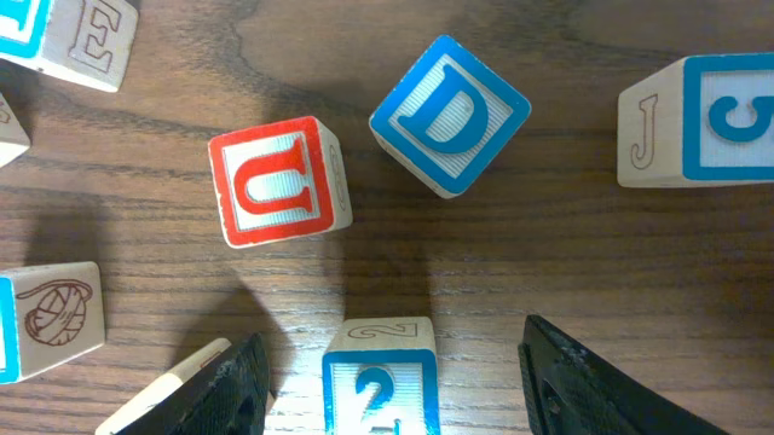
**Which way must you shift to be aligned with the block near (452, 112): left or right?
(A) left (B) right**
B

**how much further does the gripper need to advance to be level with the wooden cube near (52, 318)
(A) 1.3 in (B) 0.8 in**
B

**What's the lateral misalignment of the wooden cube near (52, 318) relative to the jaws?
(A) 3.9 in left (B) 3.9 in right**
A

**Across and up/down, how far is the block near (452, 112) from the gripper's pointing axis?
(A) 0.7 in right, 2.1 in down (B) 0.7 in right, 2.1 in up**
B

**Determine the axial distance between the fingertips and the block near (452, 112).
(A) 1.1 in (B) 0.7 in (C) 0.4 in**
A

